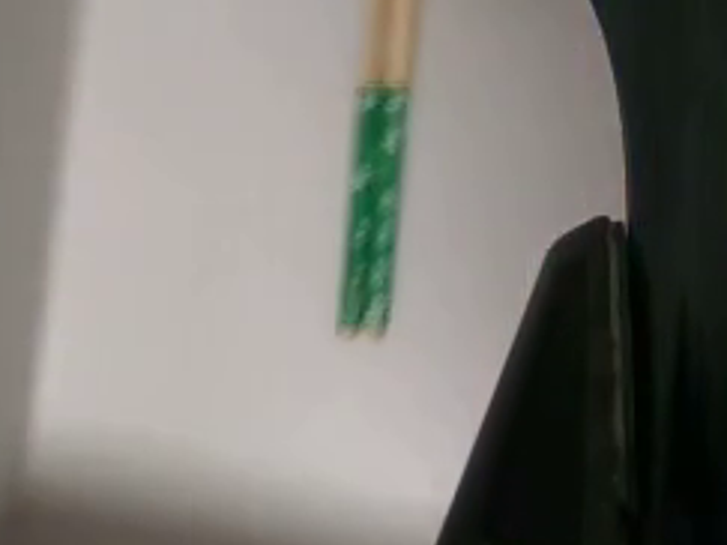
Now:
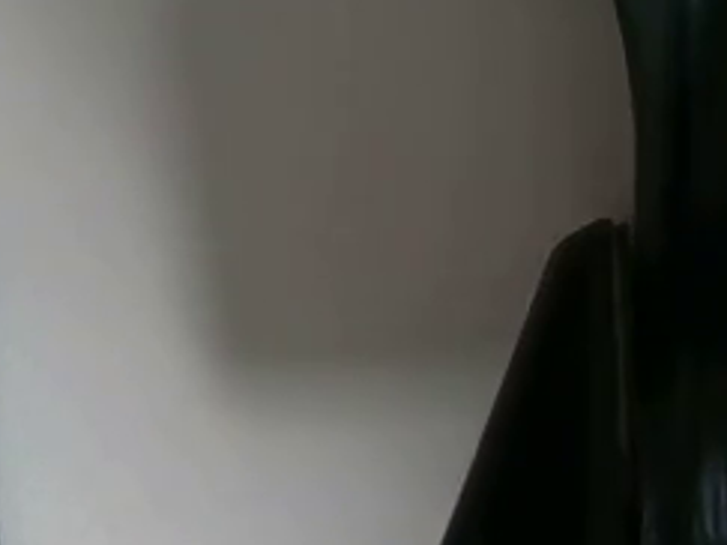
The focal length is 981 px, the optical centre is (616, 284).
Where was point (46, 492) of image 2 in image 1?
[423, 220]
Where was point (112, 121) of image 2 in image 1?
[480, 52]
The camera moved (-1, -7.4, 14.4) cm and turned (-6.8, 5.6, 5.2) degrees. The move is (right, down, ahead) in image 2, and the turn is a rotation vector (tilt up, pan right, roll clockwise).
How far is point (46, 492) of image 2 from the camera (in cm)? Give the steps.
Match in image 1: (423, 220)
Lens distortion: small
Without the rotation = (423, 220) rotated by (6.8, -5.6, -5.2) degrees = (307, 122)
Disparity in y = 122 − 492 = -370 px
Pixels from centre = 122 − 284 = -162 px
Depth = (focal length × move down − pixels from centre × move ahead) / disparity = (981 × (-7.4) − (-162) × 14.4) / (-370) = (-7259.4 − (-2332.8)) / (-370) = -4926.6 / (-370) = 13.3 cm
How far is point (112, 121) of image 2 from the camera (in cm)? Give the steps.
Match in image 1: (480, 52)
Lens distortion: small
Without the rotation = (480, 52) rotated by (6.8, -5.6, -5.2) degrees = (347, -62)
Disparity in x = 347 − 112 = 235 px
Pixels from centre = 347 − 616 = -269 px
Depth = (focal length × move right − pixels from centre × move ahead) / disparity = (981 × (-1) − (-269) × 14.4) / 235 = (-981 − (-3873.6)) / 235 = 2892.6 / 235 = 12.3 cm
